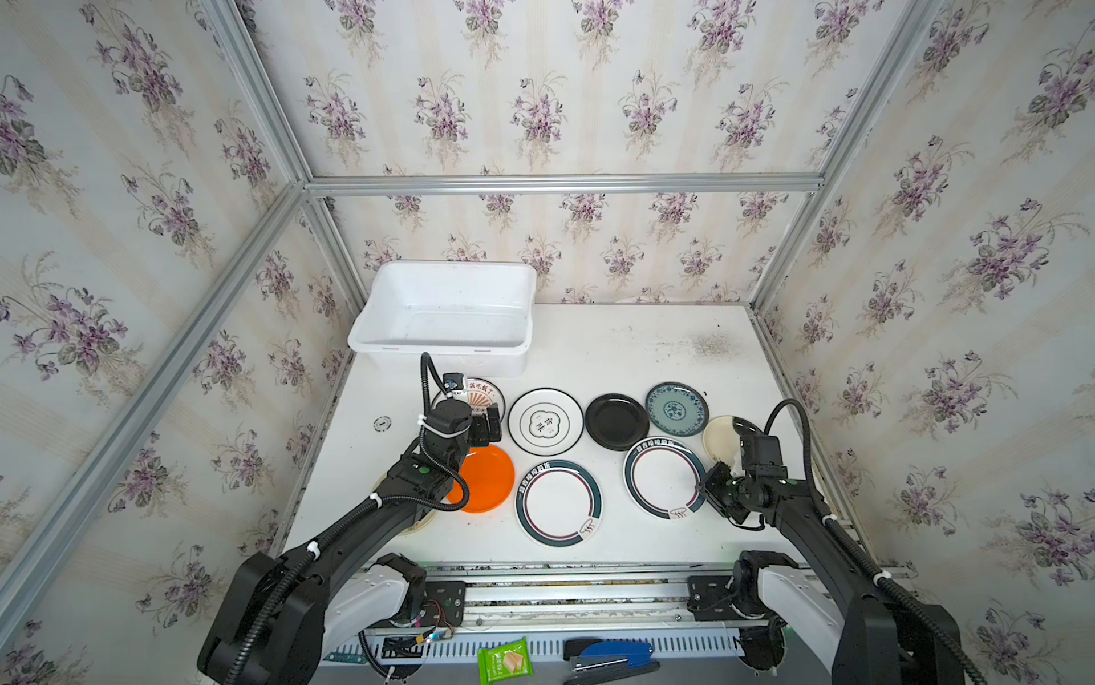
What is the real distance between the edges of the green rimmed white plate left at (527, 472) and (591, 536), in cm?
17.8
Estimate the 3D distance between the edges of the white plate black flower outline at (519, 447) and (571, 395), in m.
0.176
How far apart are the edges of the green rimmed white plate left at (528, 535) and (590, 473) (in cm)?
17.6
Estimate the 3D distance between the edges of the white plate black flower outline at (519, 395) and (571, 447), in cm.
17.7
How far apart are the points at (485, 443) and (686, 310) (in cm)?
77.0
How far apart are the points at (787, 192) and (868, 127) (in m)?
0.197
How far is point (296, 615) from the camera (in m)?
0.392
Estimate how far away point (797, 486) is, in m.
0.626
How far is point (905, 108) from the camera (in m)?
0.795
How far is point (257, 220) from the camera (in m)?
0.832
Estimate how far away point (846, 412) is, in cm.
95.0
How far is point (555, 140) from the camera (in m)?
0.959
